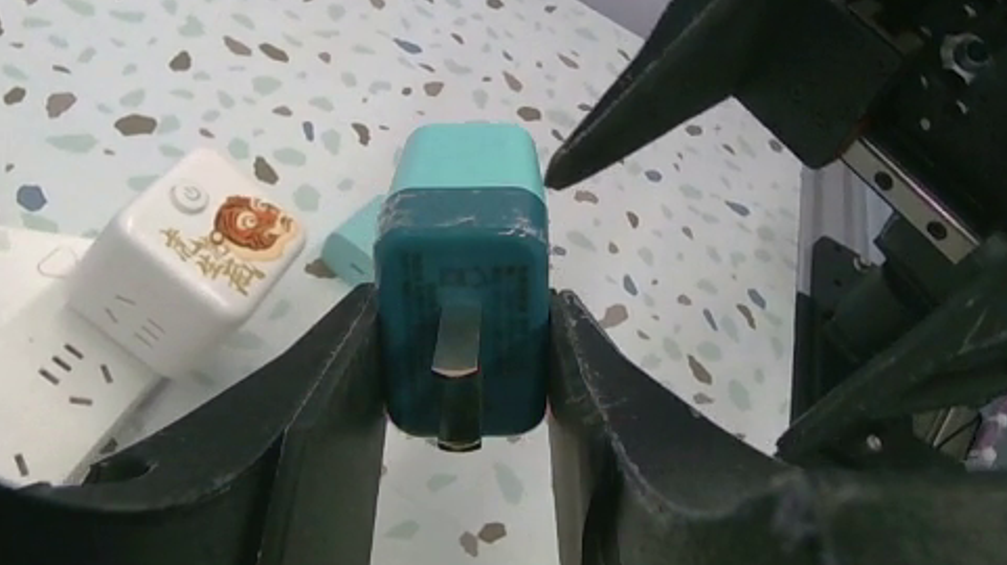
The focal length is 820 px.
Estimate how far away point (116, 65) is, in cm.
45.6
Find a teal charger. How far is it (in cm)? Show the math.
Location: (463, 224)
Endpoints: (378, 288), (547, 284)
Span in the image = √((547 - 378)² + (288 - 284)²) = 169 px
True span ≈ 2.6 cm
Distance = focal length × true span / span in the image = 820 × 2.6 / 169 = 12.6 cm
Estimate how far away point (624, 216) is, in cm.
55.6
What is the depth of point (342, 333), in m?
0.11
